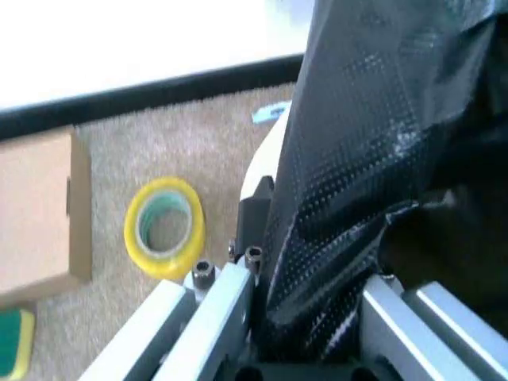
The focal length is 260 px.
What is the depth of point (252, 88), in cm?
55.0
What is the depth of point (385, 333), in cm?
6.9
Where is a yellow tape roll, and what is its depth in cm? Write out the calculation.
Pixel: (164, 194)
Edges: (124, 228), (204, 228)
Size in the image = 204 - 124 = 80 px
True size ≈ 12.2 cm
Depth = focal length * true size / size in the image = 260 * 12.2 / 80 = 39.6 cm
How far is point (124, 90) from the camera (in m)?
0.48
